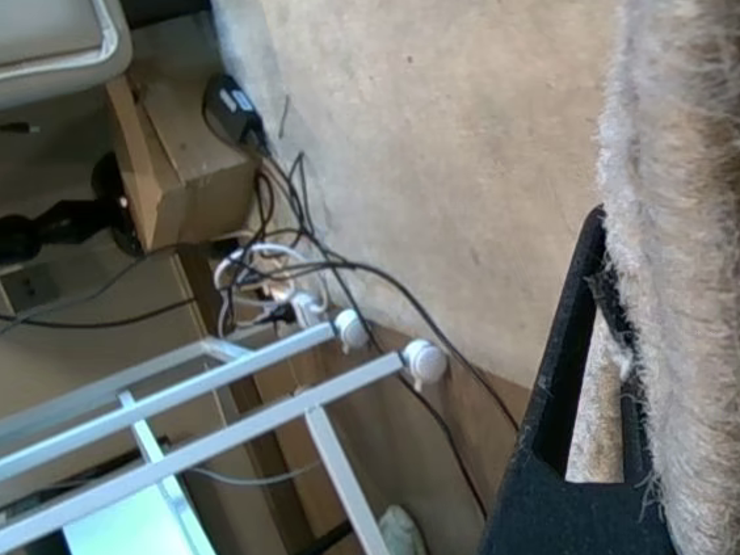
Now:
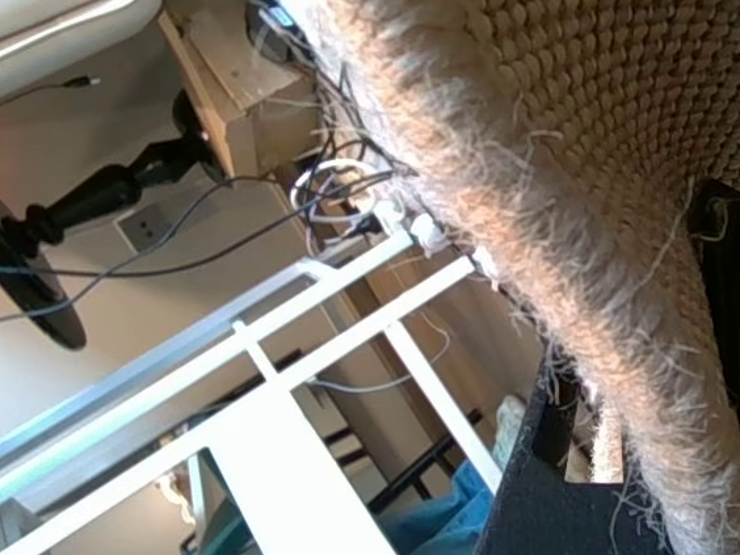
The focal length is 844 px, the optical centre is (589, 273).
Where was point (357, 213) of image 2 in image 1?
[272, 300]
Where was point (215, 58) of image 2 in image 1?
[166, 128]
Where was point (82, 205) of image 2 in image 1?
out of view
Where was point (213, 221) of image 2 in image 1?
[103, 292]
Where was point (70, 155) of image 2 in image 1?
out of view
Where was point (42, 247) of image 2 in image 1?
out of view
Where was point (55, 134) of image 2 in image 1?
out of view
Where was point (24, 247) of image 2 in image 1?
out of view
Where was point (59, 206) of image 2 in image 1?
out of view
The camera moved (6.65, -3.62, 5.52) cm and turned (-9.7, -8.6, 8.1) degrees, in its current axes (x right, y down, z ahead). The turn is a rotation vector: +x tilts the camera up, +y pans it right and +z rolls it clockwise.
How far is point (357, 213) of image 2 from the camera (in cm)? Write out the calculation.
Same point in image 1: (272, 300)
Lens distortion: small
With the camera's turn undone = (272, 300) rotated by (9.7, 8.6, -8.1) degrees = (405, 193)
Shift in x = 405 − 357 = 48 px
Pixels from centre = 405 − 589 = -184 px
Depth = (focal length × move right − pixels from centre × move ahead) / shift = (844 × 6.65 − (-184) × 5.52) / 48 = (5612.6 − (-1015.68)) / 48 = 6628.28 / 48 = 138.1 cm
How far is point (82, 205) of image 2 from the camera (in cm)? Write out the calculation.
Same point in image 1: out of view, so can't triangulate
Estimated depth ≈ 151.1 cm
